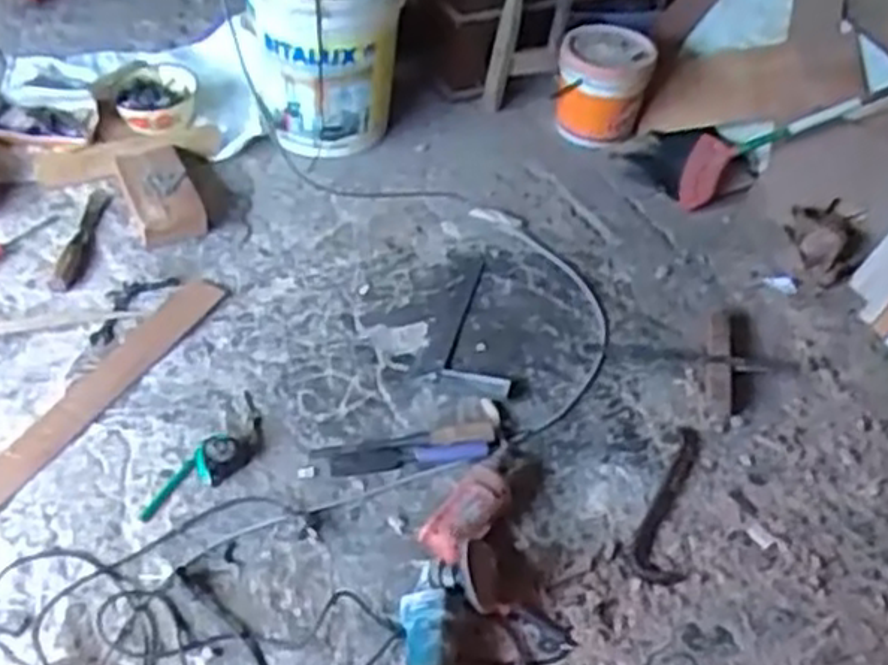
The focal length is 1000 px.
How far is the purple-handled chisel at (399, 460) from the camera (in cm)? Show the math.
Edge pixels: (328, 466), (493, 445)
True span ≈ 25.4 cm
Span in the image = √((493 − 328)² + (466 − 445)²) = 166 px
Depth = focal length × true span / span in the image = 1000 × 25.4 / 166 = 153.0 cm
